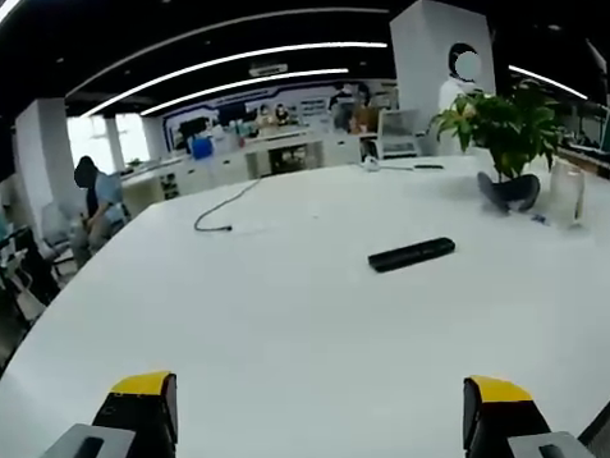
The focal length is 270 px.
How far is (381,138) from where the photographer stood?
8.421 feet

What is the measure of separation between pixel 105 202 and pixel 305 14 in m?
3.568

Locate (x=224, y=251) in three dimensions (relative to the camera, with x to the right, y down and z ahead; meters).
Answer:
(-0.163, 0.044, 0.528)

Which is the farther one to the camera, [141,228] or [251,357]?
[141,228]

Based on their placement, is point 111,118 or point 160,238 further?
point 111,118

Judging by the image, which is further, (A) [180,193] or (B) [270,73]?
(B) [270,73]

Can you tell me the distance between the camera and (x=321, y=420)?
0.189 meters

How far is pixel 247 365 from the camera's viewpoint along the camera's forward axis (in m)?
0.260

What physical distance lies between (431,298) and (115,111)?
5.564 meters

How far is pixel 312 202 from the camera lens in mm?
717

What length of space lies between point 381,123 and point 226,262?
255.5cm

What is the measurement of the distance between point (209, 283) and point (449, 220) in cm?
47.6

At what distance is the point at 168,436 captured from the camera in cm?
6.1

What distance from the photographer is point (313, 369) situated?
24.5 cm

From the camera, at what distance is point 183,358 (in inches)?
10.82

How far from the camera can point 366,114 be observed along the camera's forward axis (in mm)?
2669

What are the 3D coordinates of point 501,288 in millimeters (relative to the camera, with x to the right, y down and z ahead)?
(266, 78, 290)

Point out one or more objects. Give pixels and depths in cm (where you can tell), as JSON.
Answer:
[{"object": "slim black remote control", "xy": [411, 253], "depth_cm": 39.8}, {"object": "big white table", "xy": [284, 338], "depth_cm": 29.3}, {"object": "grey cable", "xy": [202, 216]}]
